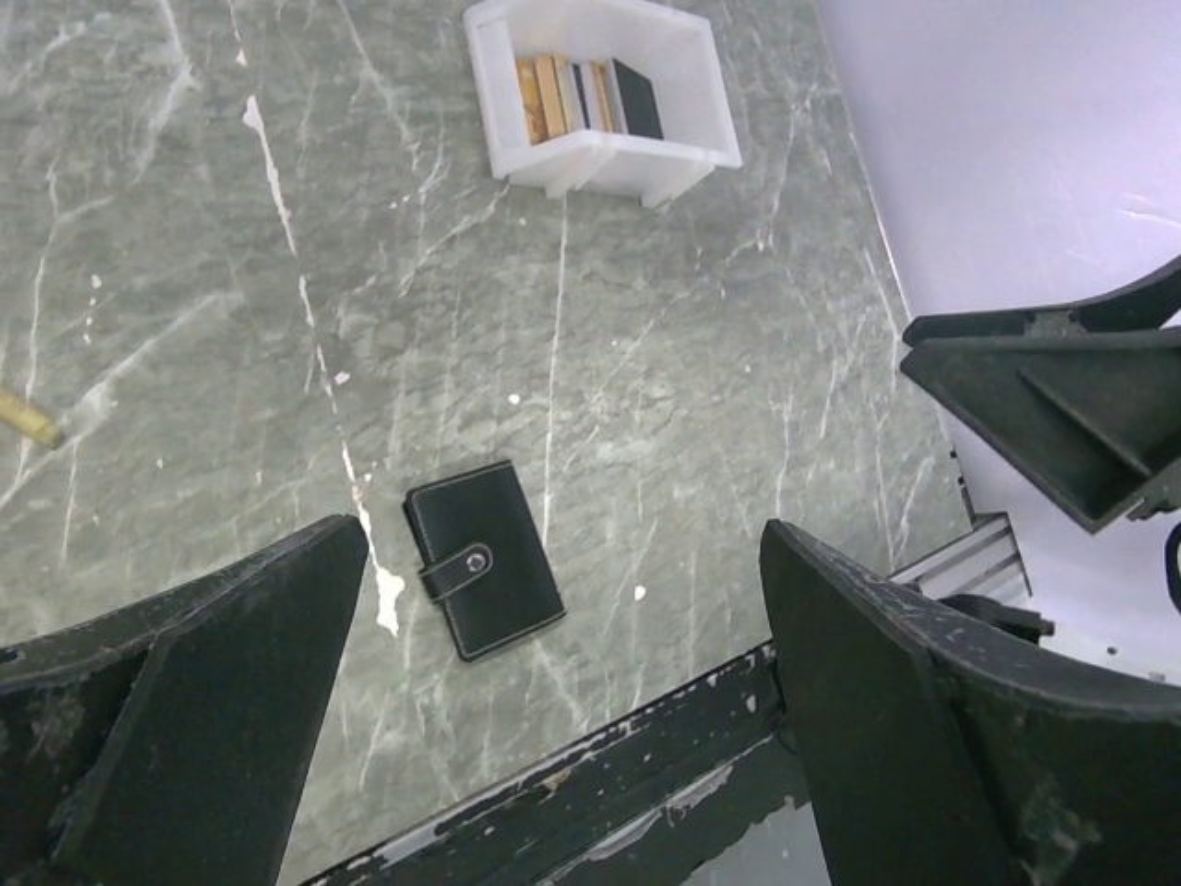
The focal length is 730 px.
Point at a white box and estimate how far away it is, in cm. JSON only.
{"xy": [661, 41], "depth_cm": 54.7}
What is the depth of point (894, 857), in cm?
8.4
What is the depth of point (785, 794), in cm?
53.5
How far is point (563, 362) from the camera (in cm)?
50.8
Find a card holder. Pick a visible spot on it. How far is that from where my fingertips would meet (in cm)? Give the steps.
Where the fingertips would meet: pixel (595, 539), depth: about 14.9 cm
Card holder: pixel (486, 573), depth: about 43.1 cm
Forward = object depth - fingertip depth = 43.1 - 14.9 = 28.2 cm
Right of the fingertips: about -6.2 cm
Down from the fingertips: about 5.6 cm
Straight-line distance = sqrt(forward^2 + right^2 + down^2) = sqrt(28.2^2 + (-6.2)^2 + 5.6^2) = 29.4 cm
